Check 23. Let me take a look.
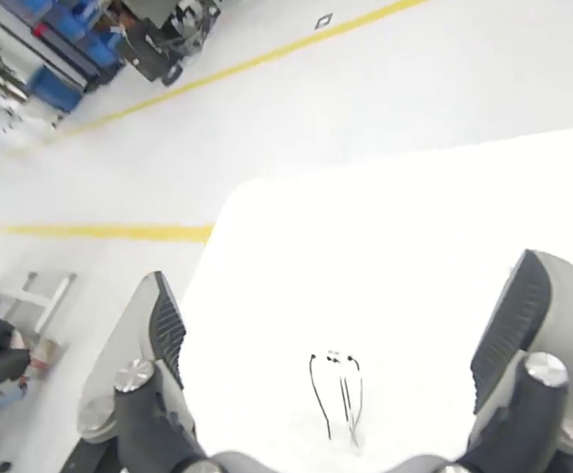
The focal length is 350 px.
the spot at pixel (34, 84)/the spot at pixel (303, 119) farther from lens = the spot at pixel (34, 84)
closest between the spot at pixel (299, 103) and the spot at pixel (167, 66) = the spot at pixel (299, 103)
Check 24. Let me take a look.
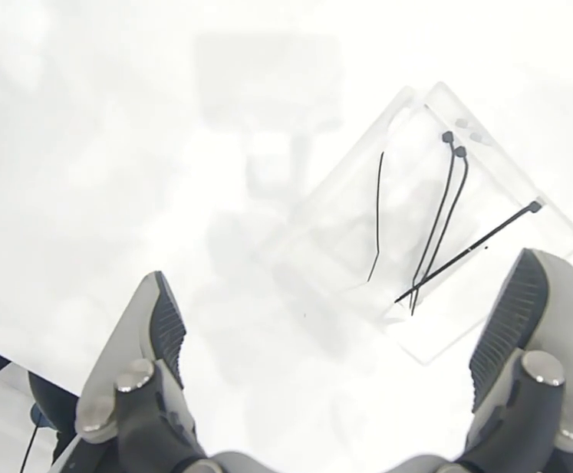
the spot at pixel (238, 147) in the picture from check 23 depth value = 7.3 feet
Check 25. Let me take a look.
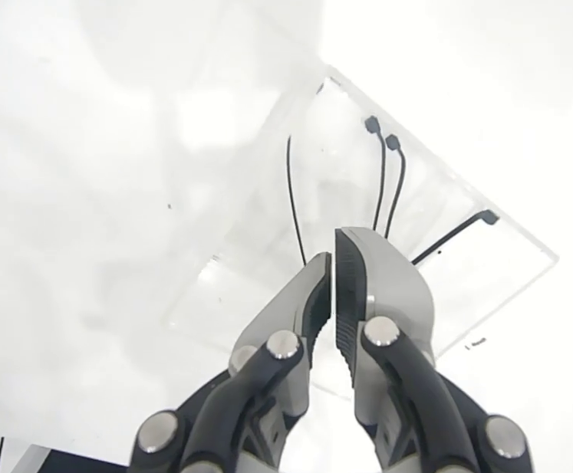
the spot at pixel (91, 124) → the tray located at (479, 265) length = 0.5 feet
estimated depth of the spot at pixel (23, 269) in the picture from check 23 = 10.8 feet
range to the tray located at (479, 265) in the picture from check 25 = 0.5 feet
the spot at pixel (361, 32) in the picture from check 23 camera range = 6.7 feet
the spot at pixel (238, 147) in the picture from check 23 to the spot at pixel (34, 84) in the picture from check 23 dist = 13.1 feet
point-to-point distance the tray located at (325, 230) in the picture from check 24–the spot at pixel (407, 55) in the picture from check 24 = 0.3 feet
